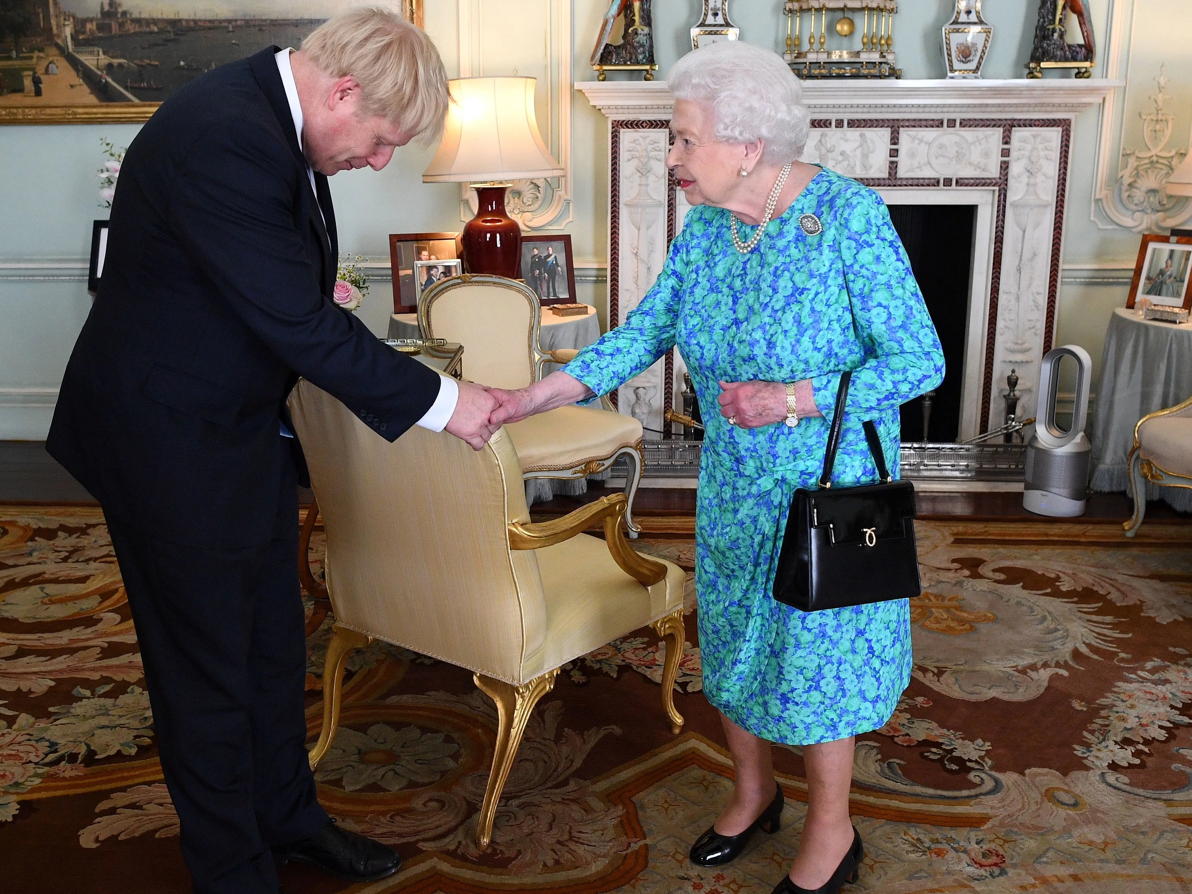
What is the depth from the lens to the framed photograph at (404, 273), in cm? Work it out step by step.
Edges: (414, 233), (414, 312)
True size across the view: about 32.9 cm
Size in pixels = 312 - 233 = 79 px
Focal length: about 1180 px
Distance from the camera = focal length * true size / size in pixels = 1180 * 32.9 / 79 = 491.4 cm
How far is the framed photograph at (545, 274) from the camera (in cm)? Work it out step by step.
Edges: (548, 235), (548, 305)
True size across the view: about 30.1 cm
Size in pixels = 305 - 235 = 70 px
Distance from the camera = focal length * true size / size in pixels = 1180 * 30.1 / 70 = 507.4 cm
